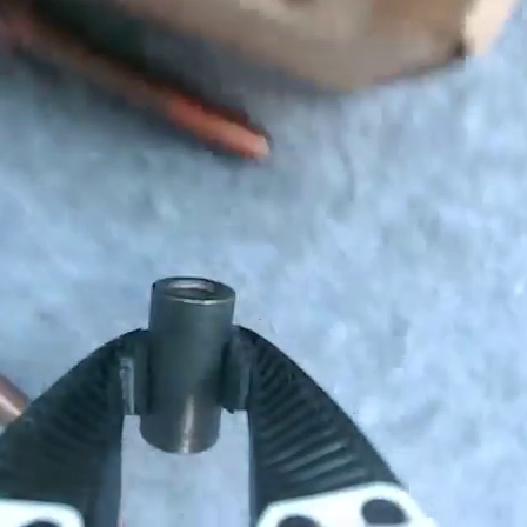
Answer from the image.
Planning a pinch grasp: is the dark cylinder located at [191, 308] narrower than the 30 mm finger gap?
yes
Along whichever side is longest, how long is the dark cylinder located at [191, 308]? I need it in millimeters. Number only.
37
